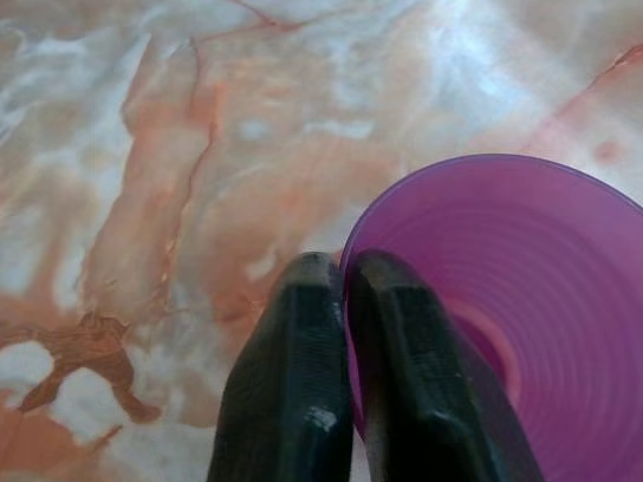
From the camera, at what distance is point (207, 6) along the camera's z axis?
26.8cm

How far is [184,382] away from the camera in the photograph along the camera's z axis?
0.178 m

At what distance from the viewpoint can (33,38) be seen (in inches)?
10.71

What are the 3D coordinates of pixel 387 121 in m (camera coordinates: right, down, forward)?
(0.030, -0.054, 0.221)

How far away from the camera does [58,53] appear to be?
10.40 inches

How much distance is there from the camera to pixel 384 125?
0.220m

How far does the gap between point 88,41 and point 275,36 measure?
10.8 cm

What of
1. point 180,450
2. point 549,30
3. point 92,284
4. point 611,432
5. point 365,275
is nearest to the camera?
point 365,275

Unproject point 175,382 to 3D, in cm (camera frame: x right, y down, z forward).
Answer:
(-5.4, 5.3, 17.9)

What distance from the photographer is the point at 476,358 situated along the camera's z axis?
7.2cm

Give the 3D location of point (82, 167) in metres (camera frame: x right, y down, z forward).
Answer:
(-0.115, -0.035, 0.227)

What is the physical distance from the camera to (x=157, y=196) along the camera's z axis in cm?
21.5

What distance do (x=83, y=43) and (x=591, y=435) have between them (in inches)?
11.55

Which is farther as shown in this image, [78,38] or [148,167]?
[78,38]

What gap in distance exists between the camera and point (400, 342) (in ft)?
0.217

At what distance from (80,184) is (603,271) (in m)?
0.211

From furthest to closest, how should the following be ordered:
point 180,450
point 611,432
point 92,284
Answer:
point 92,284 > point 180,450 > point 611,432

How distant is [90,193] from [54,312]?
5.7cm

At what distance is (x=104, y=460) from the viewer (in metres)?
0.169

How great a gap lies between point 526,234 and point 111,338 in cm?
15.5

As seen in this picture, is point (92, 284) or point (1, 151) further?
point (1, 151)

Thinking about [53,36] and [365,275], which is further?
[53,36]

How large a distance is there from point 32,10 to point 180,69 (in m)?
0.118
